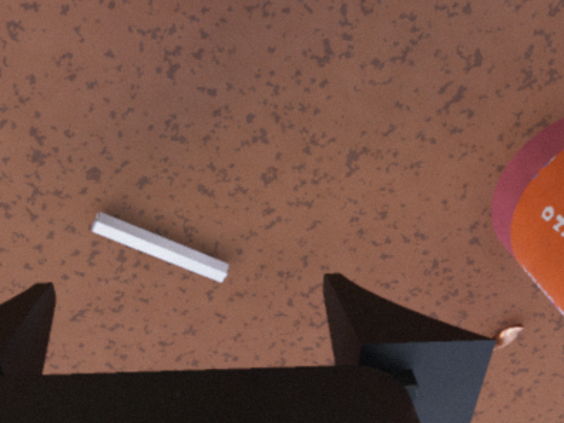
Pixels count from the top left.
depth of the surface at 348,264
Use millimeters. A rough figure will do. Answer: 222
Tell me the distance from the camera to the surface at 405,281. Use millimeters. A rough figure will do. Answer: 230
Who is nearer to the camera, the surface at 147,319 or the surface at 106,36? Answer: surface at 106,36
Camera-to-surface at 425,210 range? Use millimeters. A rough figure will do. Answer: 215
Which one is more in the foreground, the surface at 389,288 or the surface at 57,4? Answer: surface at 57,4
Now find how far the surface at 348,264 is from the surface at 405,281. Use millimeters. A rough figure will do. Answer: 25
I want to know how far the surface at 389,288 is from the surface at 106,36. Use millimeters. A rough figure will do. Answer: 138
